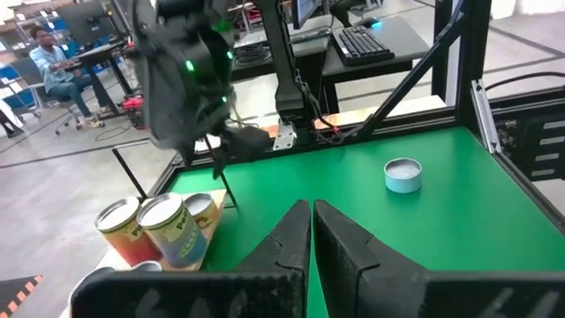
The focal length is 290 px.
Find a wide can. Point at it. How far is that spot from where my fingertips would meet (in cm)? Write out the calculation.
Where the fingertips would meet: pixel (311, 211), depth ≈ 11.0 cm
Wide can: pixel (165, 220), depth ≈ 38.7 cm
Forward = object depth - fingertip depth = 38.7 - 11.0 = 27.7 cm
Right of the fingertips ≈ -17.2 cm
Down from the fingertips ≈ 6.1 cm
Total distance = sqrt(forward^2 + right^2 + down^2) = sqrt(27.7^2 + (-17.2)^2 + 6.1^2) = 33.2 cm
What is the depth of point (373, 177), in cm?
56.7
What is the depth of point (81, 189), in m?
2.750
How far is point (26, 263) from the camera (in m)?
2.006
